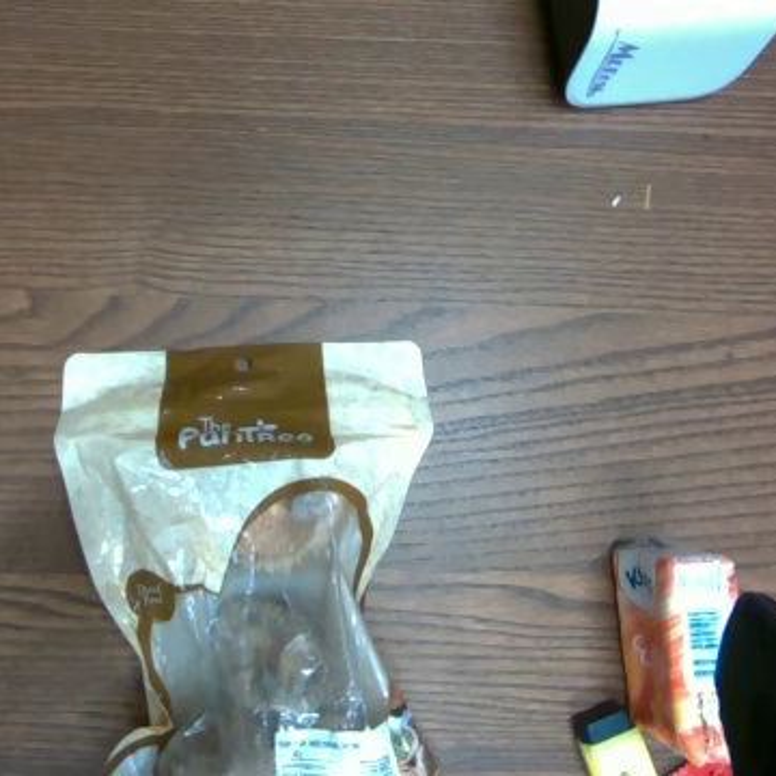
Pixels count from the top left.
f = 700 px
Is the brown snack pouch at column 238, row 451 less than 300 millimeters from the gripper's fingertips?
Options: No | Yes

Yes

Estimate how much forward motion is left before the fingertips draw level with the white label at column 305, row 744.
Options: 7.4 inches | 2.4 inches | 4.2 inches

4.2 inches

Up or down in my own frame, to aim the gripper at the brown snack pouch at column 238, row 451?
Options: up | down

down

